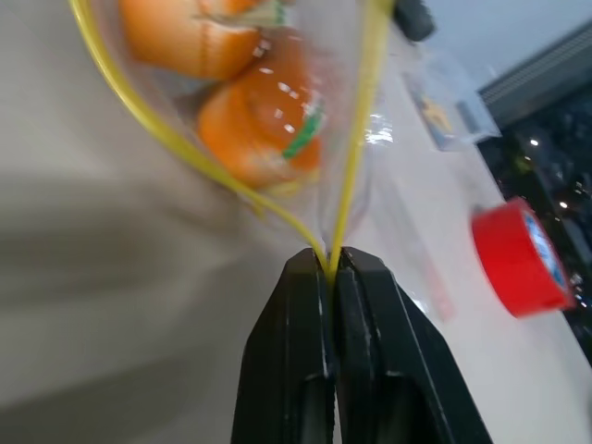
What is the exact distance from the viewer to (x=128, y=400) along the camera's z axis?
7.7 cm

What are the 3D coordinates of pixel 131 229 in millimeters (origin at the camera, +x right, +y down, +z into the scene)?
(-41, 2, 94)

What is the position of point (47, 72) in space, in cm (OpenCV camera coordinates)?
(-6.5, -4.0, 9.6)

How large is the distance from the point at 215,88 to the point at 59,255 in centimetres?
7.1

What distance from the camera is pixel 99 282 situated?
0.272 ft

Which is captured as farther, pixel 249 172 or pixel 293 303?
pixel 249 172

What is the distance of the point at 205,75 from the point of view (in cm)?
11.3

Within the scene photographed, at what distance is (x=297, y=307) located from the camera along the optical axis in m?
0.068

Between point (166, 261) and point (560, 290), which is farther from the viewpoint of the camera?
point (560, 290)

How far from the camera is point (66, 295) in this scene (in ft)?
0.254

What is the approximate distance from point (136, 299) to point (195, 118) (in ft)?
0.217

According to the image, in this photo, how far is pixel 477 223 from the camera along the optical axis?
349 millimetres

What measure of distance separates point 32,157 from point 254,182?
0.203ft

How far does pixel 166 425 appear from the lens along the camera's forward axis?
79mm

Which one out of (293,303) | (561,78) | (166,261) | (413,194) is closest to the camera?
(293,303)

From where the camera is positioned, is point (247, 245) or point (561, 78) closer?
point (247, 245)

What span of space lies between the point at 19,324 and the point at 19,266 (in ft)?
0.038

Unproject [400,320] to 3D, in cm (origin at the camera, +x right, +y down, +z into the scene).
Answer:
(1.9, 1.8, 6.5)

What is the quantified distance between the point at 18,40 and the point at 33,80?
12mm

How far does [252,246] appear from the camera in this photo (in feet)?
0.402

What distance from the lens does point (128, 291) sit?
0.087 m

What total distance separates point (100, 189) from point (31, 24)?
0.051 metres

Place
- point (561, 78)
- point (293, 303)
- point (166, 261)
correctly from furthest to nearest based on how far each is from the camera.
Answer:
point (561, 78)
point (166, 261)
point (293, 303)
